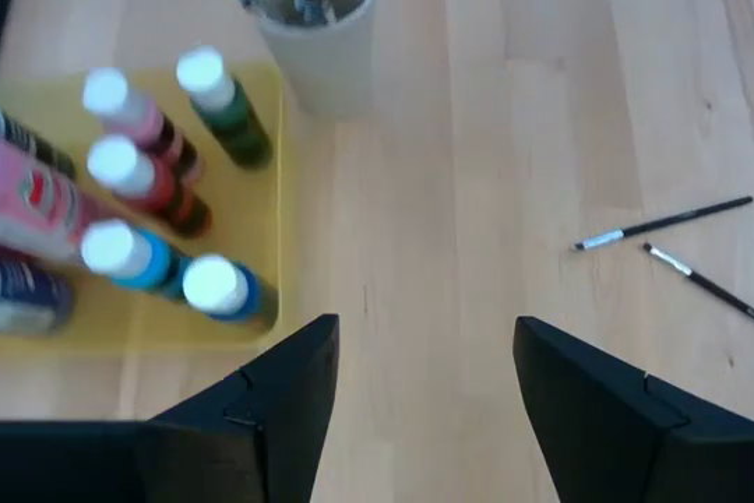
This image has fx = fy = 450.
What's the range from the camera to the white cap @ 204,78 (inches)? Approximately 10 in
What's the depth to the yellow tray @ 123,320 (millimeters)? Approximately 320 mm
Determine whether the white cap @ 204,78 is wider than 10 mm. Yes
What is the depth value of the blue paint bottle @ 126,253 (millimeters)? Approximately 229 mm
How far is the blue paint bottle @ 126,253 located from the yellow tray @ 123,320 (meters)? Approximately 0.12 m
